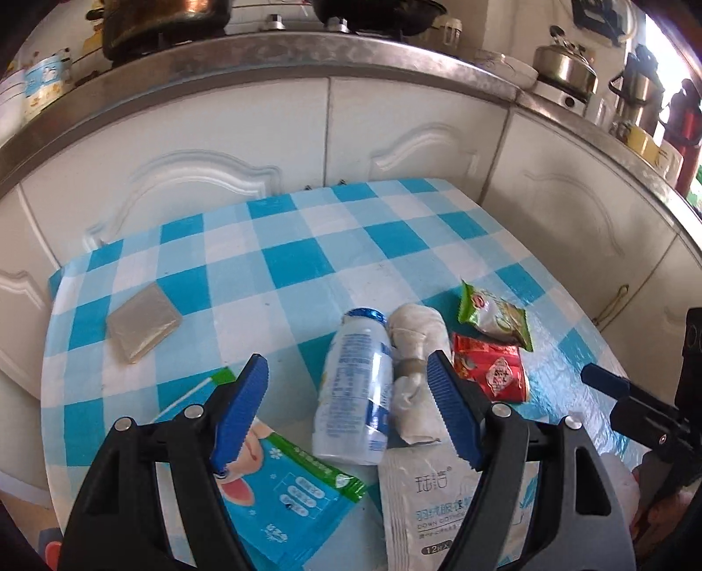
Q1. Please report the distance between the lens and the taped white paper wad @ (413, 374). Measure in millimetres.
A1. 150 millimetres

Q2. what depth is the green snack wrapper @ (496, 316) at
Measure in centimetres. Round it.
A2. 20 centimetres

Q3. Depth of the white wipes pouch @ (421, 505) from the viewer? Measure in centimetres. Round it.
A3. 11 centimetres

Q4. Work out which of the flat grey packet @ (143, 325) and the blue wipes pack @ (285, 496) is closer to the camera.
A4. The blue wipes pack

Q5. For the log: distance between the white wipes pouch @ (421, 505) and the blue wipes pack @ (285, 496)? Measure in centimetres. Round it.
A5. 8 centimetres

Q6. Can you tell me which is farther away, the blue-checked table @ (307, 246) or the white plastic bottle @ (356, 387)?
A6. The blue-checked table

